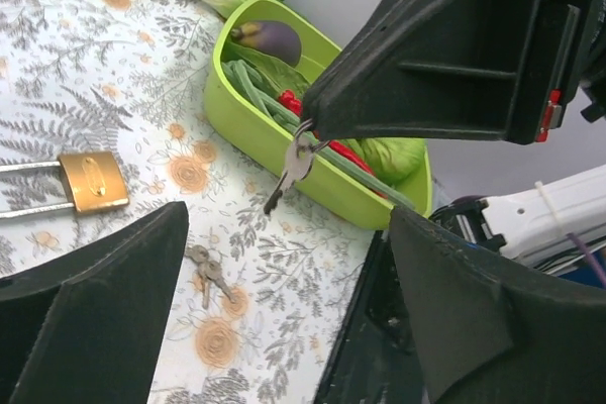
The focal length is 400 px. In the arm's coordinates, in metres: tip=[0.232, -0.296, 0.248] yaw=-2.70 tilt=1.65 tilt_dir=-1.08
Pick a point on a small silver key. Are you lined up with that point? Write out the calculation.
Small silver key: at (297, 162)
Spot straight below the gripper: (287, 213)
Gap right in the picture: about -0.011 m (as if seen from straight overhead; perspective puts the point's pixel right of the landing spot)
Gap up in the picture: about 0.002 m
Picture right, in the arm's axes = (cos(yaw), sin(yaw)) = (cos(-2.70), sin(-2.70)) = (-0.904, -0.427)
Picture up, in the arm's axes = (-sin(yaw), cos(yaw)) = (0.427, -0.904)
Move = gap right * picture right + gap up * picture up = -0.011 * (-0.904, -0.427) + 0.002 * (0.427, -0.904) = (0.011, 0.003) m
New position = tip + move = (0.232, -0.296) + (0.011, 0.003) = (0.243, -0.293) m
Distance to move = sqrt(0.011^2 + 0.003^2) = 0.011 m
Lined up (within 0.02 m)? 0.011 < 0.02, so yes
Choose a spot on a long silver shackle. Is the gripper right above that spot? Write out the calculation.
Long silver shackle: at (46, 166)
Spot straight below the gripper: (287, 213)
Gap right in the picture: about -0.099 m
Gap up in the picture: about 0.140 m
Picture right, in the arm's axes = (cos(yaw), sin(yaw)) = (cos(-2.70), sin(-2.70)) = (-0.904, -0.427)
Picture up, in the arm's axes = (-sin(yaw), cos(yaw)) = (0.427, -0.904)
Move = gap right * picture right + gap up * picture up = -0.099 * (-0.904, -0.427) + 0.140 * (0.427, -0.904) = (0.149, -0.084) m
New position = tip + move = (0.232, -0.296) + (0.149, -0.084) = (0.381, -0.380) m
Distance to move = sqrt(0.149^2 + (-0.084)^2) = 0.171 m
Lined up (within 0.02 m)? 0.171 >= 0.02, so no
